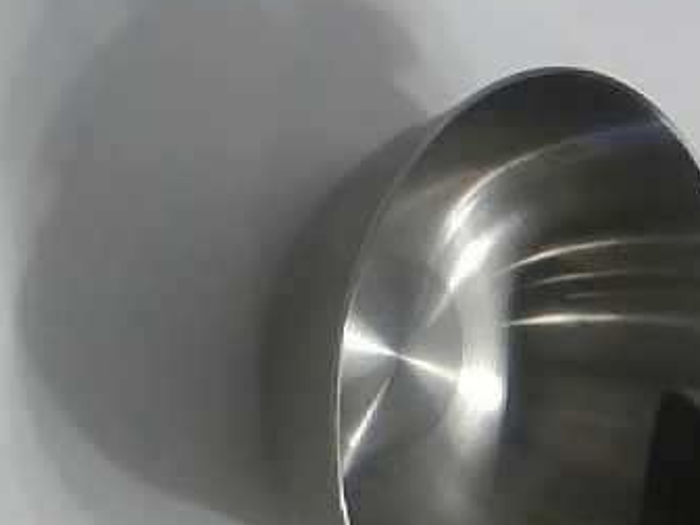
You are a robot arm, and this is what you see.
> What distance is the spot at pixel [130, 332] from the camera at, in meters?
It's about 0.326 meters away.
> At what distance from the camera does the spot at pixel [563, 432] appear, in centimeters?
It's about 38.4 centimeters away.
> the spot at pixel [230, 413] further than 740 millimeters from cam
no
